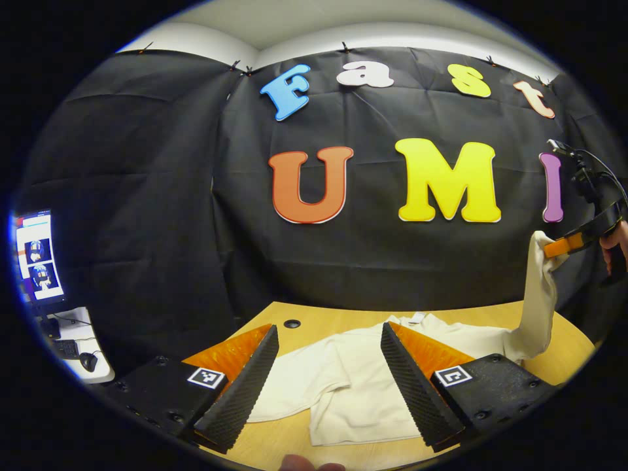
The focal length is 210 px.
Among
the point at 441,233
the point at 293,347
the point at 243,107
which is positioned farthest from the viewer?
the point at 243,107

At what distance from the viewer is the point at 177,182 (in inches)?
25.35

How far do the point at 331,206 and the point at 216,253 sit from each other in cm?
49.7

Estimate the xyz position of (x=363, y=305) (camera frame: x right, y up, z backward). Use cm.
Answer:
(16.6, -27.4, -66.6)

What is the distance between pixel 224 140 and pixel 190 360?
2.937 ft

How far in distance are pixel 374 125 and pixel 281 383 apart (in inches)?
33.58

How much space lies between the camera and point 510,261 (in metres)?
0.47

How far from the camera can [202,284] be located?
0.73m

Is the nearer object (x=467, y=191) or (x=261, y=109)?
(x=467, y=191)

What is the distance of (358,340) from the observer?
1.452 ft

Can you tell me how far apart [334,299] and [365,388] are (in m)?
0.43

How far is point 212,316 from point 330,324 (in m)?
0.52

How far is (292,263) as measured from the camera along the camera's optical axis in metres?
0.72

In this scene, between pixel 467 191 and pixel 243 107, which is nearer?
pixel 467 191

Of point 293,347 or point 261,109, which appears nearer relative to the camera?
point 293,347

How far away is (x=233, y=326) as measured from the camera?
80.4cm

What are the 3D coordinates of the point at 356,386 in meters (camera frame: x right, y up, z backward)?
(0.070, -0.312, -0.282)

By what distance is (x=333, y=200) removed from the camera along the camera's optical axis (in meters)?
0.67

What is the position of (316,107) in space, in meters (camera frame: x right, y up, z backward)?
(-0.002, 0.545, -0.650)

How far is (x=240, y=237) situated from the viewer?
779mm

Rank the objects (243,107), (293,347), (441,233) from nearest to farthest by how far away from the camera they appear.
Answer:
(293,347)
(441,233)
(243,107)

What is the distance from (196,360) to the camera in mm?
79

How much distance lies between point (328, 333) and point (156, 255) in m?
0.66
